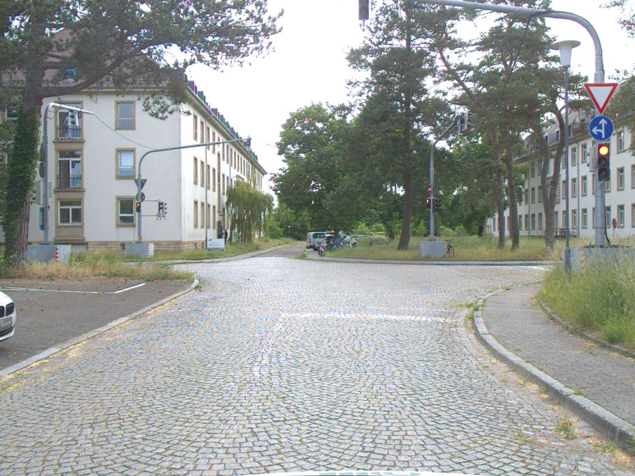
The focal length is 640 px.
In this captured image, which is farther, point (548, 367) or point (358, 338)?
point (358, 338)

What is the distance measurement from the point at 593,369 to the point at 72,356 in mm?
6748

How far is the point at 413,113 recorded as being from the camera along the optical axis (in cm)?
4155

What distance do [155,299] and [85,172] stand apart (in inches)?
1415

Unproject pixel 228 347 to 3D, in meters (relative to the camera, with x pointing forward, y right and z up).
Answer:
(9.00, -1.25, -1.46)

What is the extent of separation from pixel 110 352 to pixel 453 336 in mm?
5160

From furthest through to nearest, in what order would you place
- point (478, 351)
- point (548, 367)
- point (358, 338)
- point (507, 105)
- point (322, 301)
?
point (507, 105) > point (322, 301) > point (358, 338) > point (478, 351) > point (548, 367)

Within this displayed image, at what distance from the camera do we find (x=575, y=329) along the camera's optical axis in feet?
30.9

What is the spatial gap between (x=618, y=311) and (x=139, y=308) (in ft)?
32.3

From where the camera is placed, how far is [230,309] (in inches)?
540

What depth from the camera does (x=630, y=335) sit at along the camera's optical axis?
799 centimetres

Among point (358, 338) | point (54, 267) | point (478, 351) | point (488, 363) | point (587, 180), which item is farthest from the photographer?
point (587, 180)

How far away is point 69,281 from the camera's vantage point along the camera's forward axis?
66.5ft

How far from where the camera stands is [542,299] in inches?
544

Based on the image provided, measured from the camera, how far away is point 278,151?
190 ft

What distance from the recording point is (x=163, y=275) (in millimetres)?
20623

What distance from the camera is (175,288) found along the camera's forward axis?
1868 cm

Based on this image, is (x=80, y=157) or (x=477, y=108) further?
(x=80, y=157)

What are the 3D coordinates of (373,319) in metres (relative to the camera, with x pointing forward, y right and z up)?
(11.87, 1.03, -1.43)

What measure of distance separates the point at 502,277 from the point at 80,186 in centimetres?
3585

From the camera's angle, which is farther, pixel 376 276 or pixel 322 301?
pixel 376 276

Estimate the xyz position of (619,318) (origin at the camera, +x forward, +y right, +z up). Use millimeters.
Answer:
(8678, 4136, -1057)

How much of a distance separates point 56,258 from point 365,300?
14.7m
